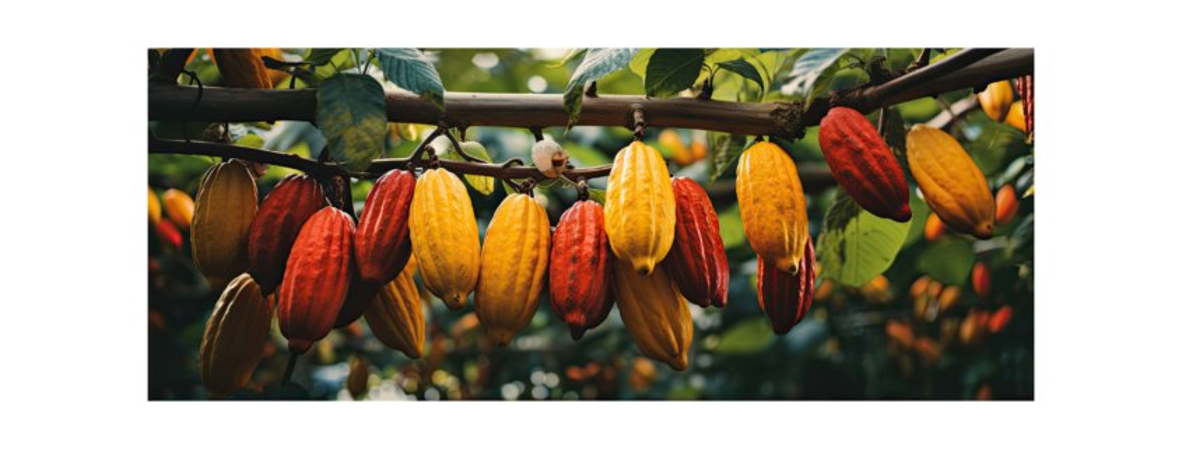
- the yellow cocoa pod located at column 512, row 267 observed depth: 34.2 inches
- the green leaf located at column 858, row 242 range from camera: 46.9 inches
- range to the orange cocoa pod located at column 316, row 279: 33.6 inches
- the spot at column 1026, row 382 depth estimate: 47.4 inches
